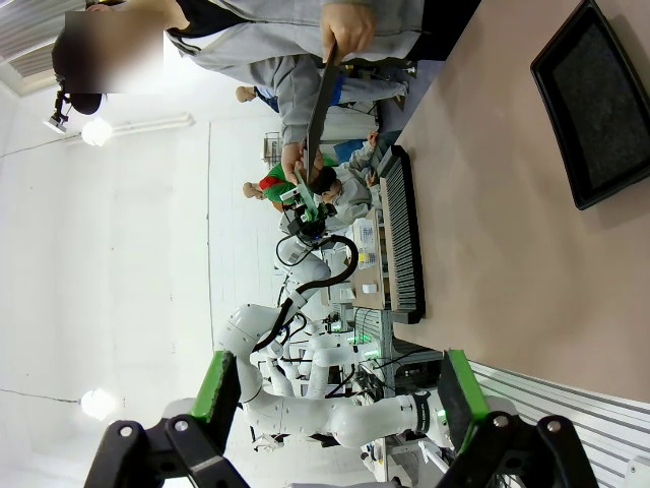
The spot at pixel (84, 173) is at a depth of 5.10 m.
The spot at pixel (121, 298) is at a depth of 5.00 m.
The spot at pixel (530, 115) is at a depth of 0.42 m.
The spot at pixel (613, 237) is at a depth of 0.30 m.
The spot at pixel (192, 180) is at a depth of 5.43 m.
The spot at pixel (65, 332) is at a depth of 4.69 m.
